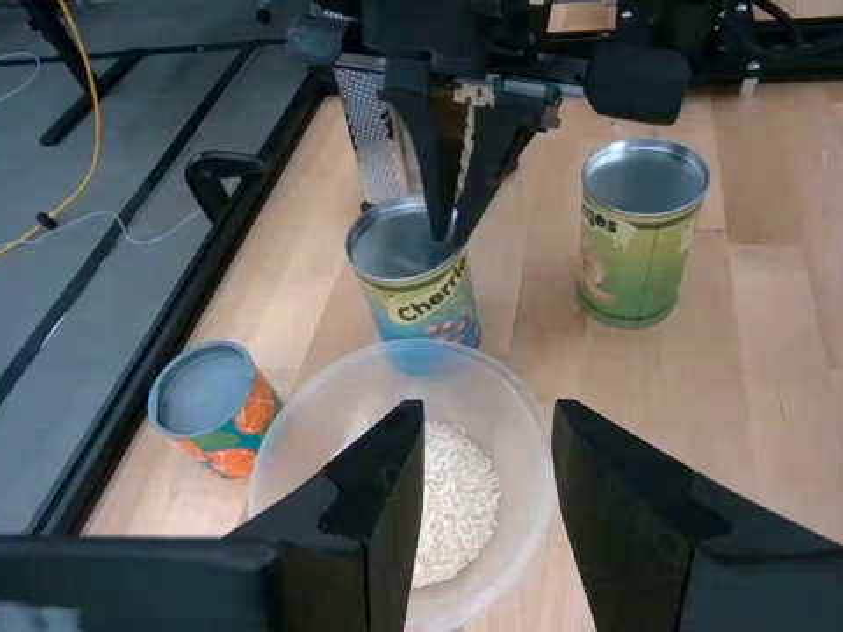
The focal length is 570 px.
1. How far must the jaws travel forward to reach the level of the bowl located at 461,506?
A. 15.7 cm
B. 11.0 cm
A.
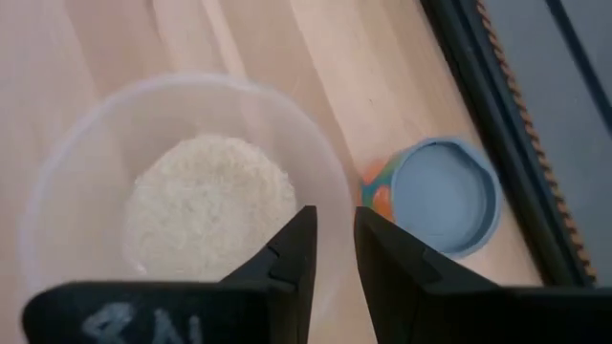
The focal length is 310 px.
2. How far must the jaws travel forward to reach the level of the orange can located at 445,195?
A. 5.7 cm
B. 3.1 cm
A.
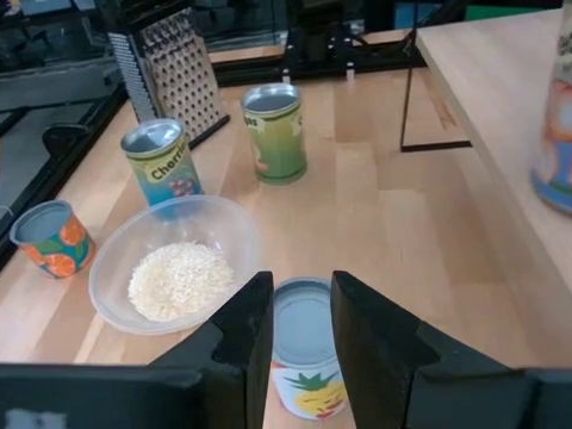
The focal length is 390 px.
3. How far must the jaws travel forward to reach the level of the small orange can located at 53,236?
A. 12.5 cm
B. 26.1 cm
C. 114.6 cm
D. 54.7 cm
B.
